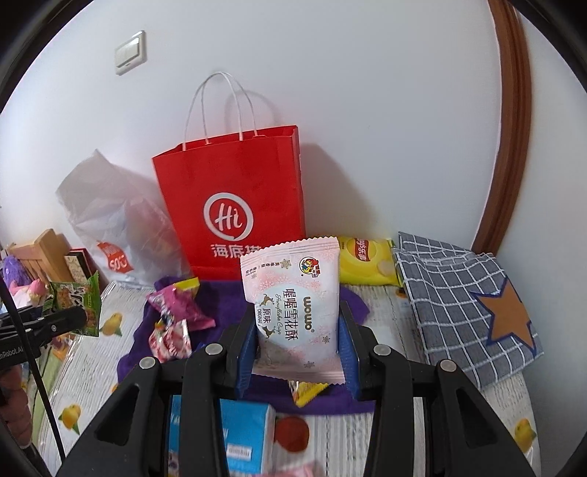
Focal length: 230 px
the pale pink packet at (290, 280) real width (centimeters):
3.9
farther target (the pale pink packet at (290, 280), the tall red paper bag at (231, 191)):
tall red paper bag
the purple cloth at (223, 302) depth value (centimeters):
39.1
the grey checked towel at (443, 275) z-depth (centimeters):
38.5
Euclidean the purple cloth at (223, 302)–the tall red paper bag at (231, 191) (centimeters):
20.2
